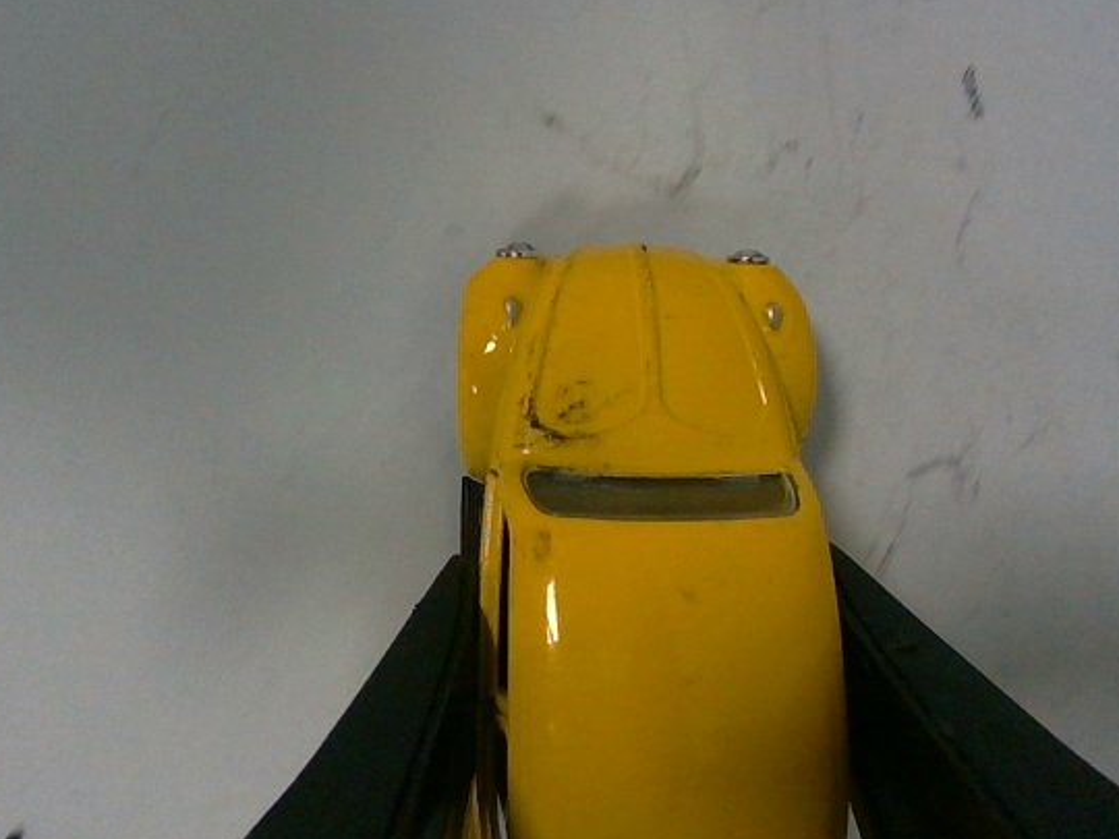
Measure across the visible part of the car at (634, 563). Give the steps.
Physical span ≈ 3.7 cm
Edges: (479, 566), (829, 561)
Span in pixels = √((829 − 479)² + (566 − 561)²) = 350 px
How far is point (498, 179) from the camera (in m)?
0.137
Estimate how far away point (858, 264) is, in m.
0.140
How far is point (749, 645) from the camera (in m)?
0.081
